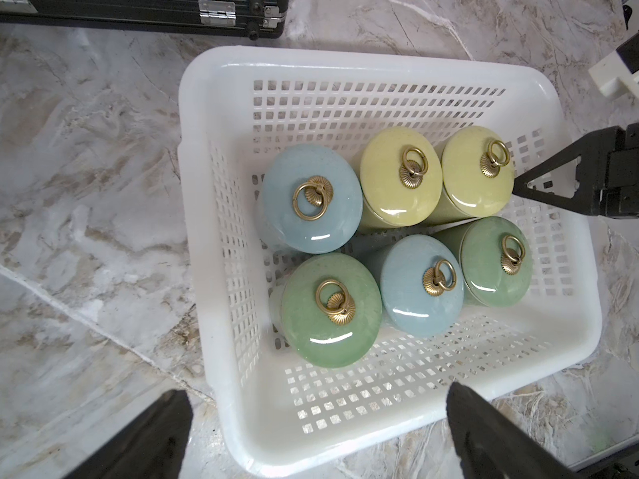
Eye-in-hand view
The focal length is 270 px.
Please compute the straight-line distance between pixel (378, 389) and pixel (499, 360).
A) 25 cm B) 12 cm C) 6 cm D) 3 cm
B
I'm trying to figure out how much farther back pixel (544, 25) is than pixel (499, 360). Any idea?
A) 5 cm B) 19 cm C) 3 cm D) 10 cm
B
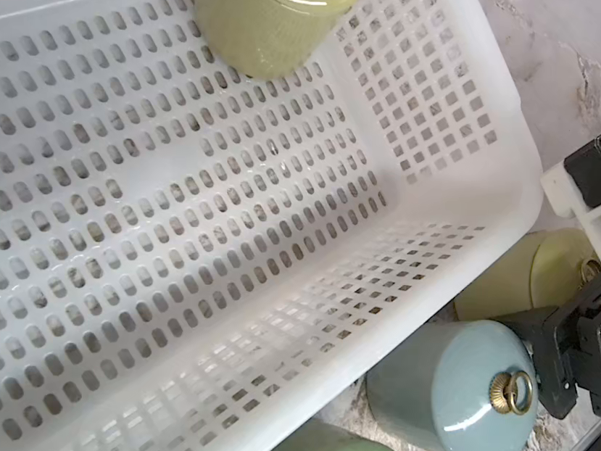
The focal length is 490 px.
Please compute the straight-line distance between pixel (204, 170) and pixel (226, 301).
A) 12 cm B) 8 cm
B
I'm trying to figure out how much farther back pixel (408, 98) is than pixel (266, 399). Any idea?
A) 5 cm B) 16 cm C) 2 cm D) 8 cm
D
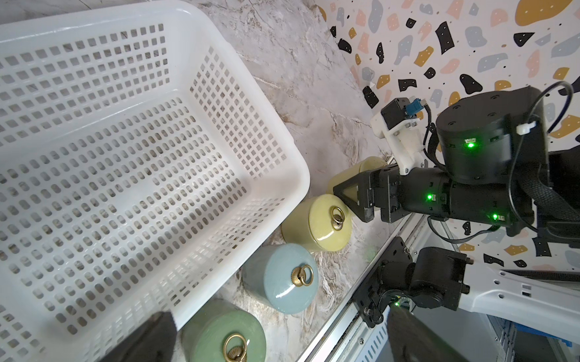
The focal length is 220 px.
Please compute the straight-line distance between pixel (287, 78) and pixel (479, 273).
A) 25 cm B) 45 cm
B
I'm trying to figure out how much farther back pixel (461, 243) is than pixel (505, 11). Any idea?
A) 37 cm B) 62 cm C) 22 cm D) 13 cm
C
